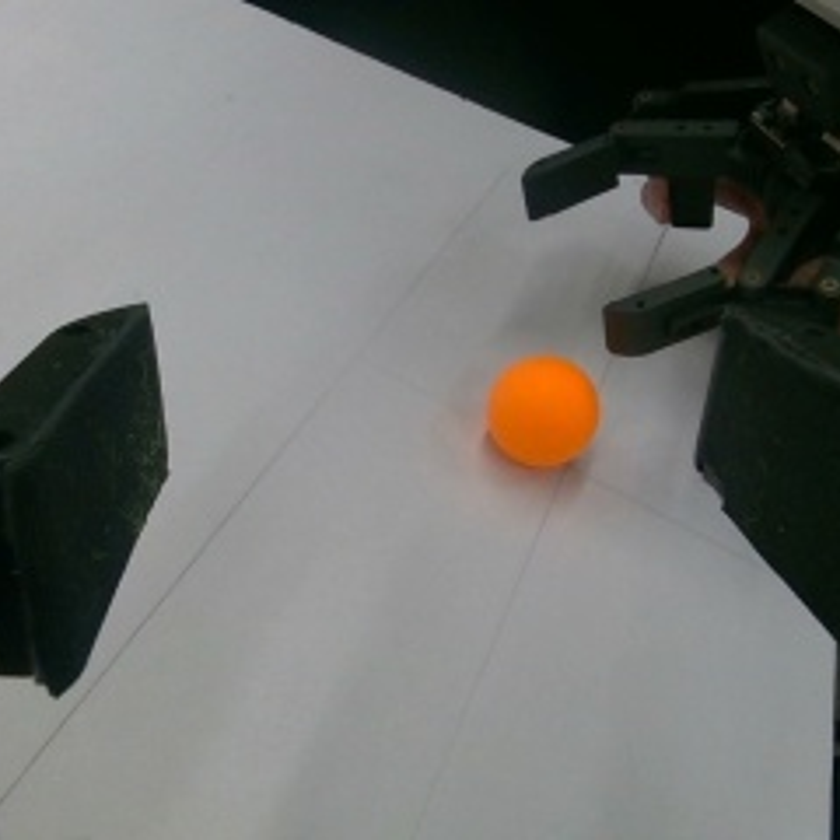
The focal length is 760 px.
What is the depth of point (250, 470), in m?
0.257
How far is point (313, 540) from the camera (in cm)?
24.5
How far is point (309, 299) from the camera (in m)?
0.321
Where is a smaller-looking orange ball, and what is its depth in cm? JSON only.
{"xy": [540, 400], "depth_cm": 26.1}
